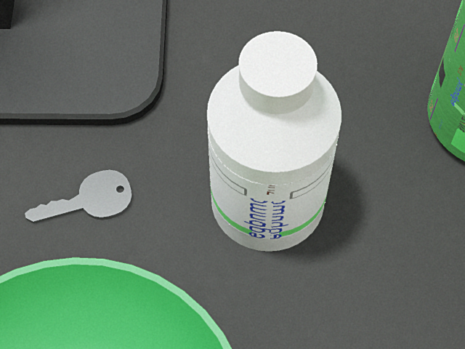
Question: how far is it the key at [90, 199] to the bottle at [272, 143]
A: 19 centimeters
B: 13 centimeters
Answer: B: 13 centimeters

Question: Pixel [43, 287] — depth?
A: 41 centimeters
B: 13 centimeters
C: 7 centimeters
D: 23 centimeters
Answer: A: 41 centimeters

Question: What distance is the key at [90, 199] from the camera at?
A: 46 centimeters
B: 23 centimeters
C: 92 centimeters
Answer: A: 46 centimeters

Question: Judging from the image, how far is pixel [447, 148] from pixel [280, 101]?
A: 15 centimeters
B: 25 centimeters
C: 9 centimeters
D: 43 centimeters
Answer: A: 15 centimeters

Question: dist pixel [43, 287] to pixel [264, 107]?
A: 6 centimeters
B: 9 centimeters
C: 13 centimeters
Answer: C: 13 centimeters

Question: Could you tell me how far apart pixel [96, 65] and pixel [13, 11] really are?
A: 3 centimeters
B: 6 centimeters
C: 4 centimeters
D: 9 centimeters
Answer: B: 6 centimeters

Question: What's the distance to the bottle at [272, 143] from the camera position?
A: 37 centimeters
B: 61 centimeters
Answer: A: 37 centimeters

